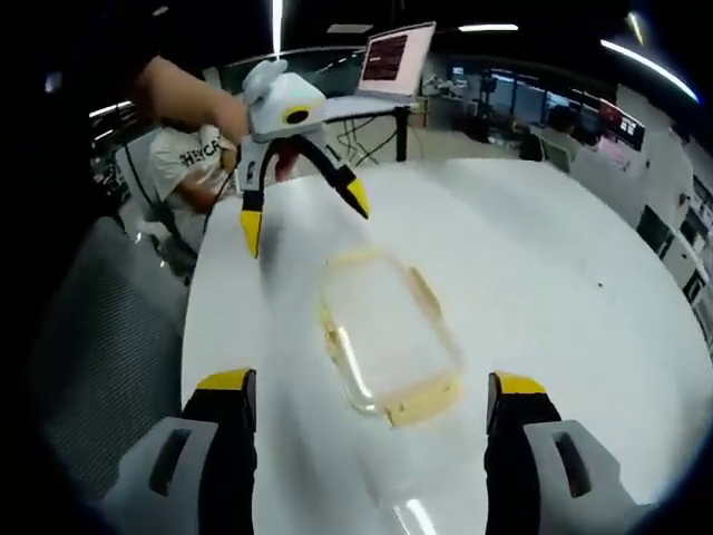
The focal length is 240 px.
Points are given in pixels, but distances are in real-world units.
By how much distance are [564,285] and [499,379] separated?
0.902 ft

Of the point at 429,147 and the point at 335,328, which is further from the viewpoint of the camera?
the point at 429,147

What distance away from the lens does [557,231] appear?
347 millimetres

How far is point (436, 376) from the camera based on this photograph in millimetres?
186

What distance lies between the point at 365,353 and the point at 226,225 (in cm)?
33.8

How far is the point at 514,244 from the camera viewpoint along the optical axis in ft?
1.027

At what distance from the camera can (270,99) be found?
0.532 feet

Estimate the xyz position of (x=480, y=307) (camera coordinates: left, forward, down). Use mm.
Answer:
(-127, 237, 39)

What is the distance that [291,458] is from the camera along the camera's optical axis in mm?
137

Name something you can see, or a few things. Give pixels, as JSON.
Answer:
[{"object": "laptop", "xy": [396, 57]}]

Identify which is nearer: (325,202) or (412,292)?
(412,292)

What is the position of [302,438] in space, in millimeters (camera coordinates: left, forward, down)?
(50, 151, 134)

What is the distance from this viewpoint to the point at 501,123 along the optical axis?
3.270 m

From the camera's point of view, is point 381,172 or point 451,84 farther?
point 451,84

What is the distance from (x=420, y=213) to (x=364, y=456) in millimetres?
341

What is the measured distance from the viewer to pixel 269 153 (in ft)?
0.727

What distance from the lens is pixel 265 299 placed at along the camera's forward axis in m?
0.252
